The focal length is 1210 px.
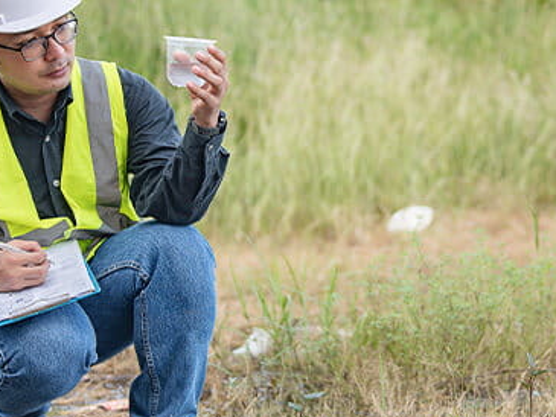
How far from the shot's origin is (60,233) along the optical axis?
135 inches

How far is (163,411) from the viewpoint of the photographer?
11.6ft

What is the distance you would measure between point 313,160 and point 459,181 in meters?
1.01

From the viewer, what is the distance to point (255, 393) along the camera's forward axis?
447 cm

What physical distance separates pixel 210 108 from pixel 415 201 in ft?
14.8

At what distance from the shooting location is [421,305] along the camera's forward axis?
4.60m

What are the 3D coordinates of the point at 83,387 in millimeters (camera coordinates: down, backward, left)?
(709, -4843, 772)

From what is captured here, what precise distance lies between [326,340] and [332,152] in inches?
131

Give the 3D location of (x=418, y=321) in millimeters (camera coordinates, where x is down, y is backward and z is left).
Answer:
(418, -4459, -516)

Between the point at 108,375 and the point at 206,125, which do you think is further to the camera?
the point at 108,375

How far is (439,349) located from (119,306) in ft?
4.48

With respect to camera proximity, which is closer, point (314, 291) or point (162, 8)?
point (314, 291)

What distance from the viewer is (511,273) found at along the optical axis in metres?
4.66

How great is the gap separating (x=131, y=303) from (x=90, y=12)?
562cm

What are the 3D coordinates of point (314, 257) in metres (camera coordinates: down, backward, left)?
(0.27, -6.53, -0.20)

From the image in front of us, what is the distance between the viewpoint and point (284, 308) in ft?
14.6

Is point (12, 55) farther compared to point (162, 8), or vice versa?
point (162, 8)

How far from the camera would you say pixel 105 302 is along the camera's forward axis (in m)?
3.50

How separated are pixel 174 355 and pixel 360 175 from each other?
14.4 feet

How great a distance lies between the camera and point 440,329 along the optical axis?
439 centimetres

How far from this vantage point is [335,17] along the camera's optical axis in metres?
9.56

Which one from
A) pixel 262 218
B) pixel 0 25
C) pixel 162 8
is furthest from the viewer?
pixel 162 8

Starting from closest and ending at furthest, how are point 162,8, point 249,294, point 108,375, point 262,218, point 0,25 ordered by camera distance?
1. point 0,25
2. point 108,375
3. point 249,294
4. point 262,218
5. point 162,8
